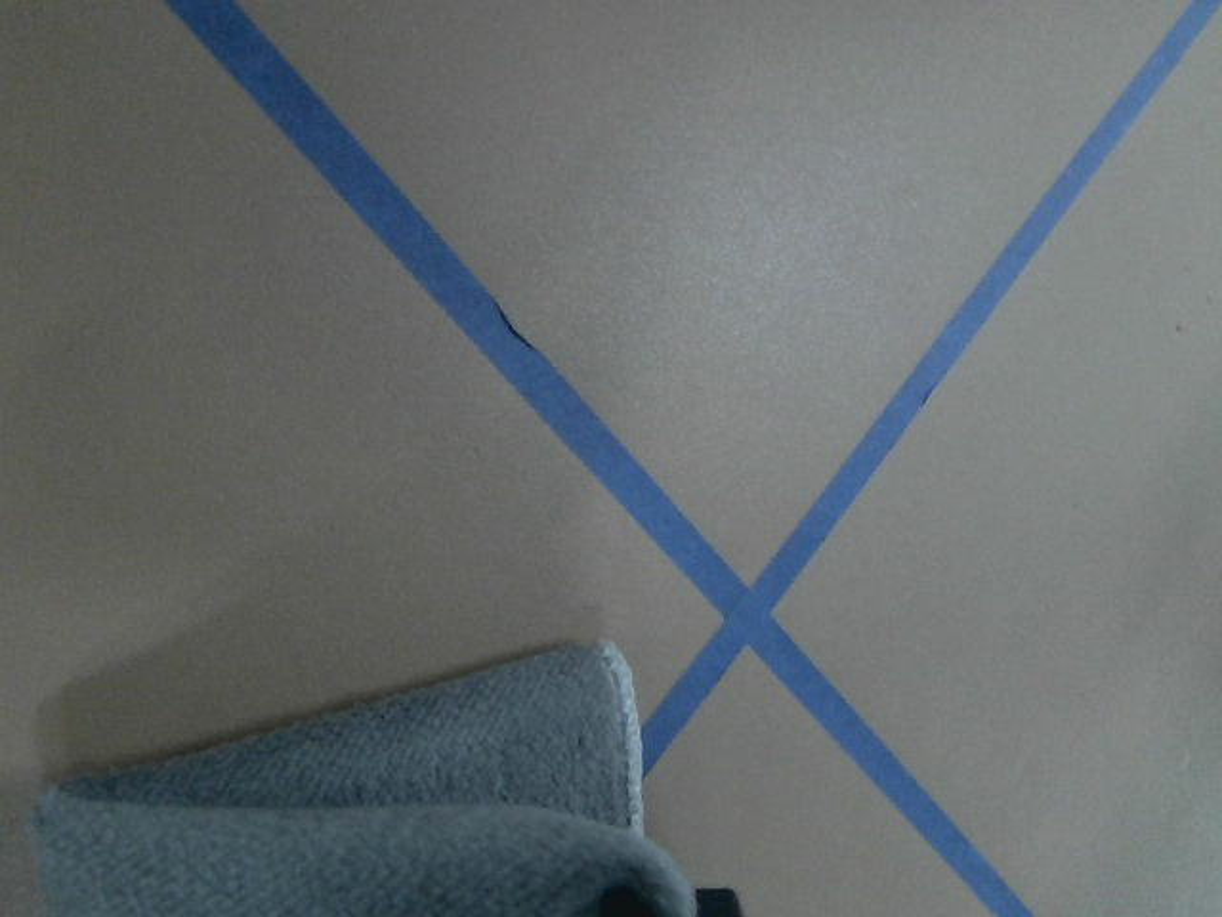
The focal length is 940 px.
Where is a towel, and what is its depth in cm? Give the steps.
Pixel: (478, 793)
Edges: (75, 780), (640, 780)
Apparent size = 640 - 75 = 565 px
True size ≈ 11.9 cm
Distance from the camera = focal length * true size / apparent size = 940 * 11.9 / 565 = 19.8 cm
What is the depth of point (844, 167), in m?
0.253
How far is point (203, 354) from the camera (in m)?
0.183
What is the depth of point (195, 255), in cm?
18.1
